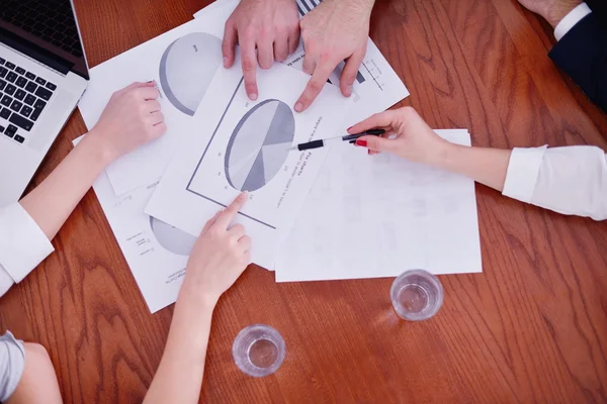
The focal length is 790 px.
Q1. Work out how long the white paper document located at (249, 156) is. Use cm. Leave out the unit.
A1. 28.3

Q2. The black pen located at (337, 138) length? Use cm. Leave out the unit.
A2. 13.4

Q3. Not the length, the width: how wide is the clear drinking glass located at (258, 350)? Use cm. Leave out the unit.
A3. 7.1

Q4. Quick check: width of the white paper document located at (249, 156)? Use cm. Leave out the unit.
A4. 19.5

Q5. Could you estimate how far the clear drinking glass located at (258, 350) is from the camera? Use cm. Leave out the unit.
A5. 105.6

